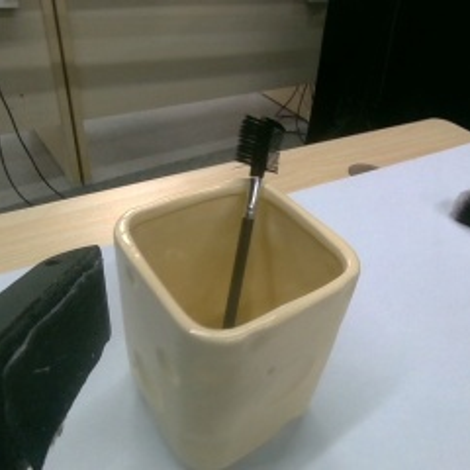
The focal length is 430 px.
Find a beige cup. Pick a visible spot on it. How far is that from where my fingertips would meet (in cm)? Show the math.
Where the fingertips would meet: at (293, 263), depth: about 11.4 cm
Beige cup: at (226, 380), depth: about 14.7 cm
Forward = object depth - fingertip depth = 14.7 - 11.4 = 3.3 cm
Right of the fingertips: about -2.0 cm
Down from the fingertips: about 4.3 cm
Straight-line distance = sqrt(forward^2 + right^2 + down^2) = sqrt(3.3^2 + (-2.0)^2 + 4.3^2) = 5.8 cm
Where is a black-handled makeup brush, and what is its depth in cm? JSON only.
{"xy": [261, 132], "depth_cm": 19.8}
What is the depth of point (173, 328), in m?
0.141
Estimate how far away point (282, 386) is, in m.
0.179
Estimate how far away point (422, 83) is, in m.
1.288
